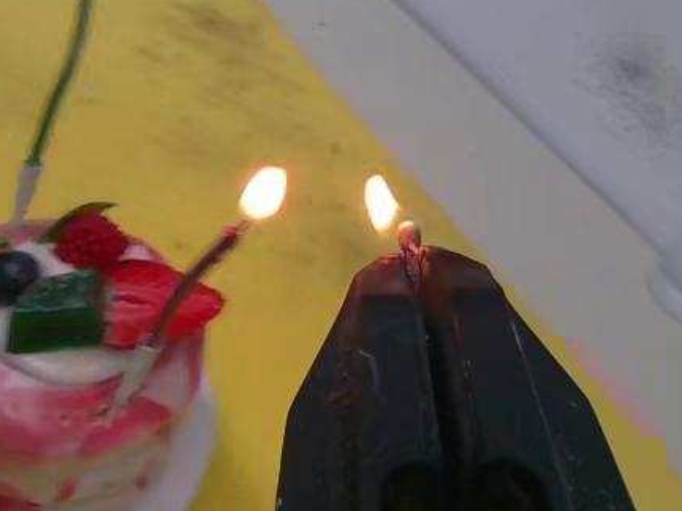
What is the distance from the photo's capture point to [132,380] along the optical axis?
17.1 cm

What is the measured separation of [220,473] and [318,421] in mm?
193

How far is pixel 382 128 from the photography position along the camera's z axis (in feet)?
1.67

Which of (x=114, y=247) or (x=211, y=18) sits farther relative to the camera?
(x=211, y=18)

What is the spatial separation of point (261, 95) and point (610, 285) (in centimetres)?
31.8

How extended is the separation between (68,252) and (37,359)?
0.103ft

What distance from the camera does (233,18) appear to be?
0.51 meters

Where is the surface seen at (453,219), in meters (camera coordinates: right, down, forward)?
(0.084, -0.028, 0.461)

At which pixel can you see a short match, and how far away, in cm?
[409, 238], 10.6 cm

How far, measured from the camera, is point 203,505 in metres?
0.23

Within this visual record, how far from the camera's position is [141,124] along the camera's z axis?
1.194ft

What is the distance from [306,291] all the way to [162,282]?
0.481ft

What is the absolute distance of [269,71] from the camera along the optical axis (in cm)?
47.1

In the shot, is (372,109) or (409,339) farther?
(372,109)

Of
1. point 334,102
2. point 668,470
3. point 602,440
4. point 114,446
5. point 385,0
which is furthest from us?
point 385,0

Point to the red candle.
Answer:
(208,261)

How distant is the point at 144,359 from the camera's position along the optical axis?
0.17 metres

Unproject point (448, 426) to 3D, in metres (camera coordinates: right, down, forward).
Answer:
(0.011, 0.018, 0.067)

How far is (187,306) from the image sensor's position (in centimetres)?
17.6
